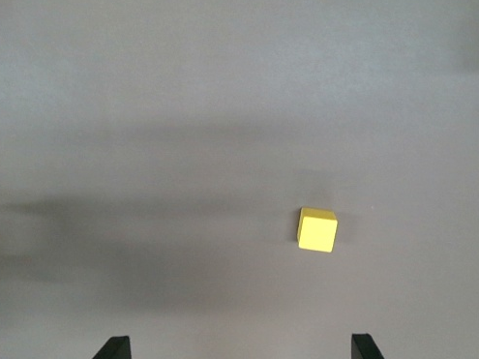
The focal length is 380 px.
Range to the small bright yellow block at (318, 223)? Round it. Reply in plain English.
Measured from the camera, the small bright yellow block at (318, 223) is 21 in away.
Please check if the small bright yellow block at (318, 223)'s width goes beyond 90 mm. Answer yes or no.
no
